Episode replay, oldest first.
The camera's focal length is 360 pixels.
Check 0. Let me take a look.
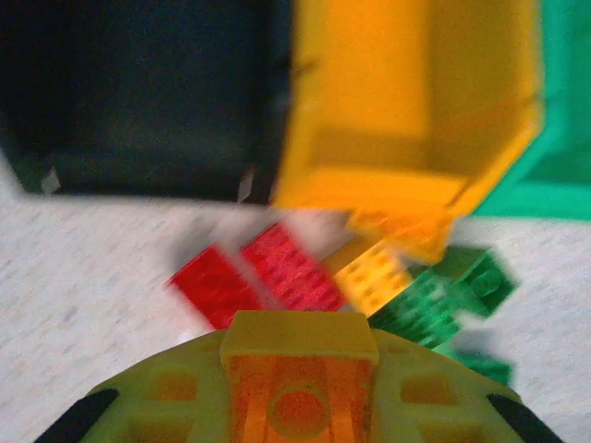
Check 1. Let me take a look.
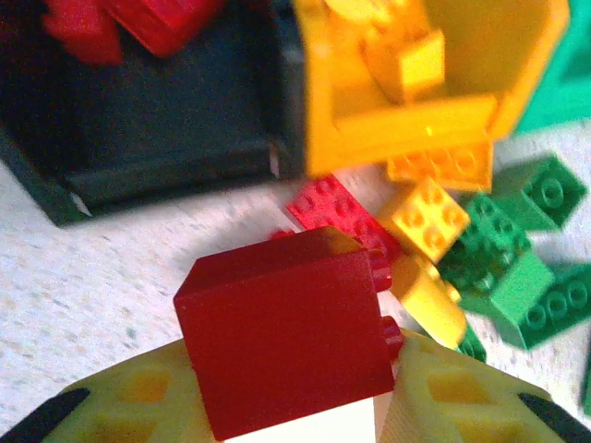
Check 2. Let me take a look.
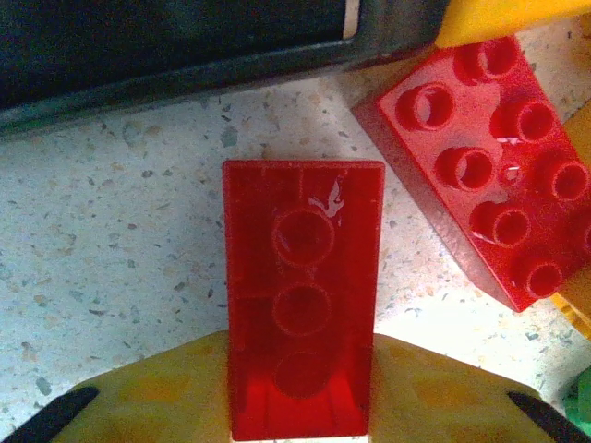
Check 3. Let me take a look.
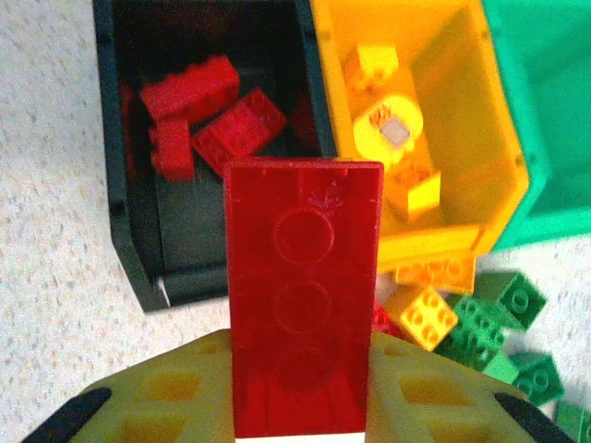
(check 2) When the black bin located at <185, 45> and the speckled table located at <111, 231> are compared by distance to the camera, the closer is the black bin.
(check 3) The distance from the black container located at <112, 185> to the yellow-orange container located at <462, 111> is 23.4 cm.
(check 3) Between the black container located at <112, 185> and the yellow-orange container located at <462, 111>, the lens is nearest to the black container.
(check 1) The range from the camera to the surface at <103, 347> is 19.1 cm.
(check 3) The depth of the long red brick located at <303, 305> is 7.5 cm.
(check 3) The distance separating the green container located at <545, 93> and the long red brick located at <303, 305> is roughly 35.6 cm.
